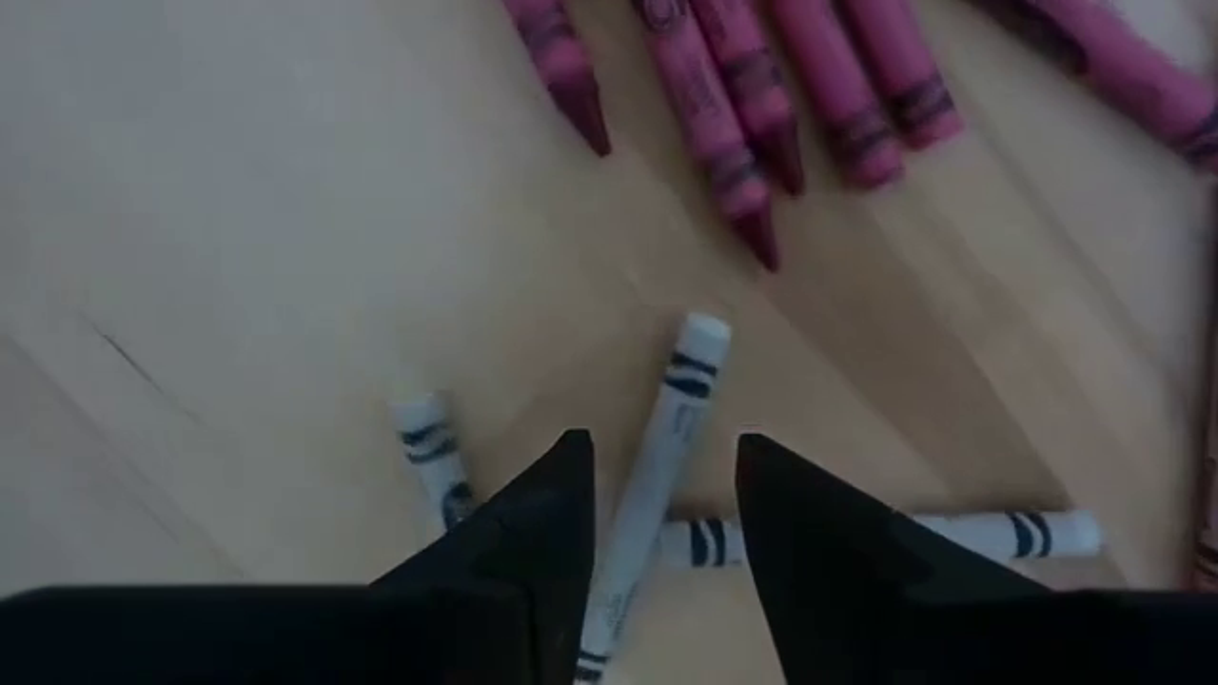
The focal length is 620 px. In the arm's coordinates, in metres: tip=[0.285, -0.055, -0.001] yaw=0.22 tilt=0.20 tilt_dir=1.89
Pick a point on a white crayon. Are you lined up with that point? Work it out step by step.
White crayon: pixel (657, 457)
Spot straight below the gripper: (673, 440)
Offset right in the picture ≈ -0.003 m
Offset up in the picture ≈ -0.003 m
Picture right, in the arm's axes = (cos(yaw), sin(yaw)) = (cos(0.22), sin(0.22)) = (0.976, 0.218)
Picture up, in the arm's axes = (-sin(yaw), cos(yaw)) = (-0.218, 0.976)
Move = offset right × picture right + offset up × picture up = -0.003 × (0.976, 0.218) + (-0.003) × (-0.218, 0.976) = (-0.002, -0.004) m
Target = tip + move = (0.285, -0.055) + (-0.002, -0.004) = (0.283, -0.059) m
Length of the move = √((-0.002)² + (-0.004)²) = 0.004 m
Lined up (within 0.02 m)? 0.004 < 0.02, so yes
